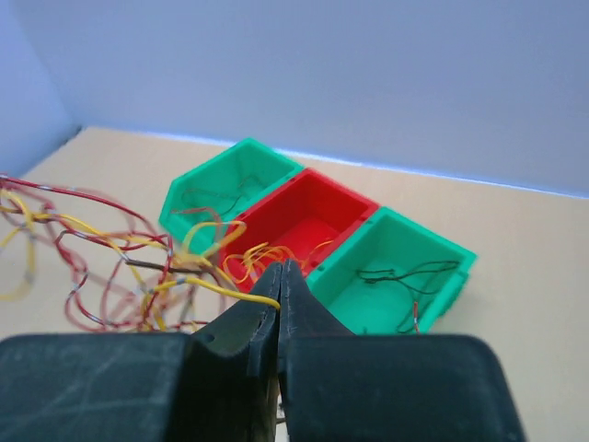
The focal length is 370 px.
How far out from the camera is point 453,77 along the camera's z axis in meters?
0.496

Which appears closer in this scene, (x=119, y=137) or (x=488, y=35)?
(x=488, y=35)

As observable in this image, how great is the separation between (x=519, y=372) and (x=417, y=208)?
0.835ft

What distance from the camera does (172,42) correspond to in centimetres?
58.2

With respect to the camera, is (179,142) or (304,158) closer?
(304,158)

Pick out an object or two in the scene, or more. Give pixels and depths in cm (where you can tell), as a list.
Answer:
- yellow strand (218, 288)
- red bin (317, 215): 52.1 cm

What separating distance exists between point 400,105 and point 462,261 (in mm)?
276

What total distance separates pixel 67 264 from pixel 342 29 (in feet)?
1.617

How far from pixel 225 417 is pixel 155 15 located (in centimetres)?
65.1

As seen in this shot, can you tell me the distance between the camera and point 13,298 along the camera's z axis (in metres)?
0.452

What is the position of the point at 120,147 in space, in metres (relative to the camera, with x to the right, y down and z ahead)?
(-0.337, -0.145, 0.692)

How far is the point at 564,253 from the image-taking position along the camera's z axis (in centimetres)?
47.7

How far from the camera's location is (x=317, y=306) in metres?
0.097

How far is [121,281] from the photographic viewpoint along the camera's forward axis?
0.466 m

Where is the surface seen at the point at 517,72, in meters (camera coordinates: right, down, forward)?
(0.288, -0.197, 0.468)

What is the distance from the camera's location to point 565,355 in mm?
380

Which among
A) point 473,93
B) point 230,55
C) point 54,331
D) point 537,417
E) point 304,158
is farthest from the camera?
point 304,158

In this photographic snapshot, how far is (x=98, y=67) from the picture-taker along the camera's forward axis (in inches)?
25.92
